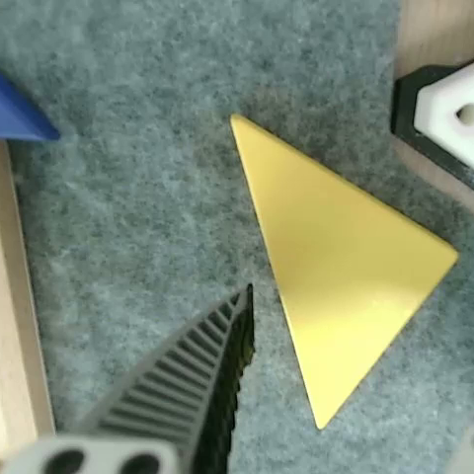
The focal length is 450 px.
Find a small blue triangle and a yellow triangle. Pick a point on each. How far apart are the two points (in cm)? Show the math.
Small blue triangle: pixel (14, 118), depth ≈ 10.9 cm
Yellow triangle: pixel (356, 267), depth ≈ 12.1 cm
Difference across the image ≈ 9.2 cm
Depth difference = 12.1 - 10.9 = 1.2 cm
Straight-line distance = sqrt(difference across the image^2 + depth difference^2) = sqrt(9.2^2 + 1.2^2) = 9.3 cm
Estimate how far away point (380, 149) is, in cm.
11.7
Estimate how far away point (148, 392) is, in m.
0.089
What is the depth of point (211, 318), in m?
0.111
